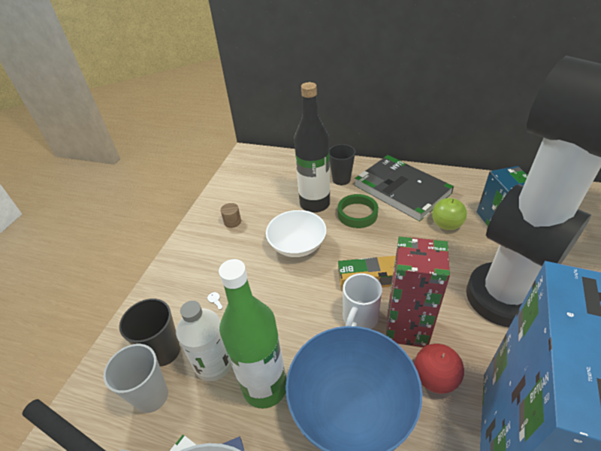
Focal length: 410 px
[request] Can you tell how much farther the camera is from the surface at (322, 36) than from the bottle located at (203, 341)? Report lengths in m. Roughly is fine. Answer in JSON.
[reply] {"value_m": 0.35}
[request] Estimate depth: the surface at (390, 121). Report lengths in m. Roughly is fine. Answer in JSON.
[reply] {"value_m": 1.05}
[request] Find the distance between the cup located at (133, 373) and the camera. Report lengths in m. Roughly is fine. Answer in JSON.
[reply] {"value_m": 0.66}
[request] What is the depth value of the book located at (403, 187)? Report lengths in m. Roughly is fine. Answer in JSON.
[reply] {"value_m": 0.98}
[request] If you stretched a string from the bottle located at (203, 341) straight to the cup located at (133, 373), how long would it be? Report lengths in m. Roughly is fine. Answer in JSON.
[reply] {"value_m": 0.15}
